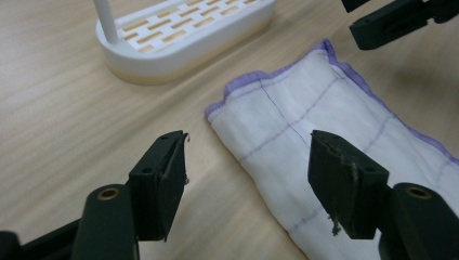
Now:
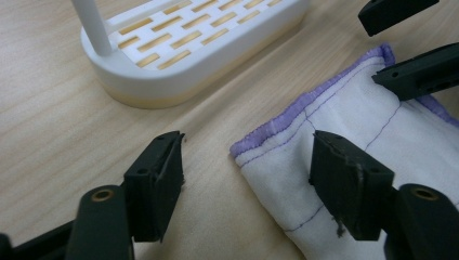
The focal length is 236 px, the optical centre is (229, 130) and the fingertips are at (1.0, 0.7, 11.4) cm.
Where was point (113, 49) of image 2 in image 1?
[119, 39]
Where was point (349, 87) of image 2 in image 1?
[297, 71]
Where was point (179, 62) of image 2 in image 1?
[167, 49]
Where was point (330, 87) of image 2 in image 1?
[284, 72]
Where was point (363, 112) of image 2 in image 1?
[305, 87]
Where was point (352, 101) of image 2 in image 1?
[299, 80]
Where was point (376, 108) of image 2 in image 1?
[314, 84]
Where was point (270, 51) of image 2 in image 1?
[240, 47]
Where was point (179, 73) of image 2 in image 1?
[167, 55]
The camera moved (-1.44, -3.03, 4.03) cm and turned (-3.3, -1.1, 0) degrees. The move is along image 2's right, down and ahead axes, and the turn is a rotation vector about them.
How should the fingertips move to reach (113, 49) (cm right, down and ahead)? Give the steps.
Same point in image 1: (119, 39)
Lens distortion: small
With the camera's turn undone = (119, 39) rotated by (3.3, 1.1, 0) degrees = (122, 24)
Disparity in y = 24 - 49 = -25 px
Pixels from centre = 24 - 130 = -106 px
Depth = (focal length * move down - pixels from centre * move ahead) / disparity = (236 * (-3.03) - (-106) * 4.03) / (-25) = (-715.08 - (-427.18)) / (-25) = -287.9 / (-25) = 11.5 cm
Right of the camera = (x - centre x) * depth / focal length = (113 - 229) * 11.5 / 236 = -5.7 cm
Down from the camera = (y - centre y) * depth / focal length = (49 - 130) * 11.5 / 236 = -3.9 cm
From the fingertips = (right, down, depth) - fingertips = (-5.7, -3.9, 11.5) - (1.0, 0.7, 11.4) = (-6.7, -4.6, 0.1) cm
Between the fingers? no
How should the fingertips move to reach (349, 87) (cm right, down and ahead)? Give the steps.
Same point in image 1: (297, 71)
Lens distortion: small
With the camera's turn undone = (297, 71) rotated by (3.3, 1.1, 0) degrees = (303, 56)
Disparity in x = 303 - 349 = -46 px
Pixels from centre = 303 - 229 = 74 px
Depth = (focal length * move right - pixels from centre * move ahead) / disparity = (236 * (-1.44) - 74 * 4.03) / (-46) = (-339.84 - 298.22) / (-46) = -638.06 / (-46) = 13.9 cm
Right of the camera = (x - centre x) * depth / focal length = (349 - 229) * 13.9 / 236 = 7.1 cm
Down from the camera = (y - centre y) * depth / focal length = (87 - 130) * 13.9 / 236 = -2.5 cm
From the fingertips = (right, down, depth) - fingertips = (7.1, -2.5, 13.9) - (1.0, 0.7, 11.4) = (6.1, -3.2, 2.5) cm
Between the fingers? no
